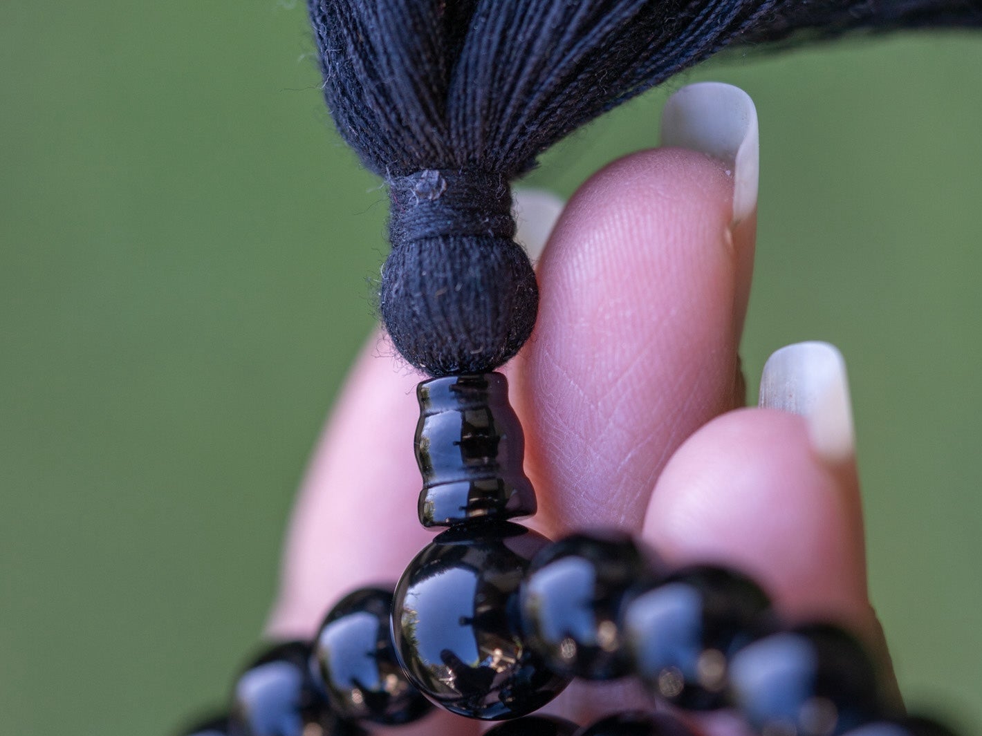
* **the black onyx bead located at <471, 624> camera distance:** 9.6 cm
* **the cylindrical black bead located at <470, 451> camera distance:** 9.9 cm
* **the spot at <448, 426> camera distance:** 9.9 cm
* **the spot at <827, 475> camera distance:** 9.5 cm
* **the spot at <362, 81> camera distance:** 10.0 cm
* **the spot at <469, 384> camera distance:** 10.0 cm
